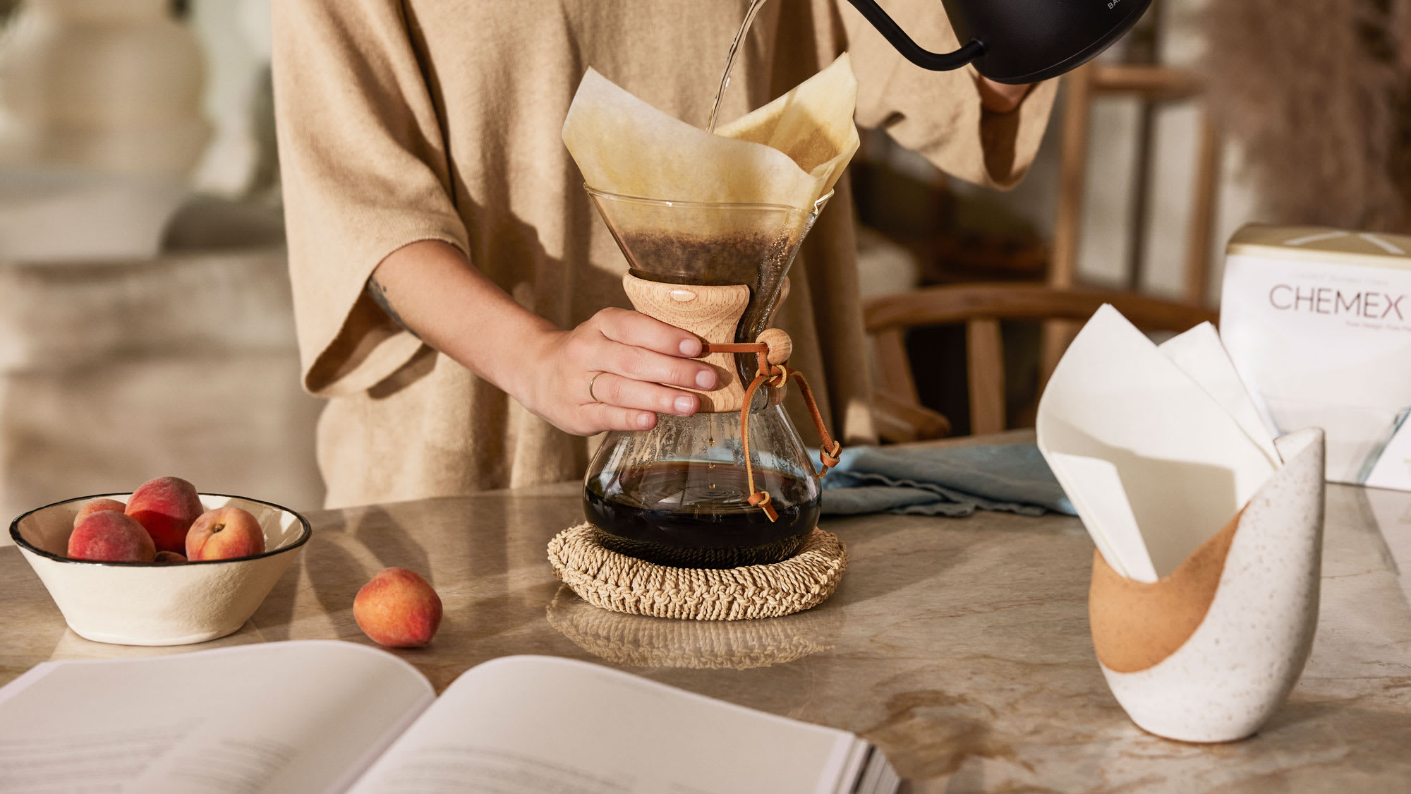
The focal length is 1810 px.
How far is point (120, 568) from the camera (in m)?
0.96
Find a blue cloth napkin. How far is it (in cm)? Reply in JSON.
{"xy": [941, 480], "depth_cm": 129.7}
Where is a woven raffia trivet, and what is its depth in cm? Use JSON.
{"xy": [698, 584], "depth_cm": 103.9}
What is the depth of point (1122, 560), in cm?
90.3
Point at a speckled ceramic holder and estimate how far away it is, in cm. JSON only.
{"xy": [1220, 612], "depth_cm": 87.8}
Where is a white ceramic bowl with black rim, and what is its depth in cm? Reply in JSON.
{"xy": [156, 584], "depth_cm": 96.8}
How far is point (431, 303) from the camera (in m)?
1.26
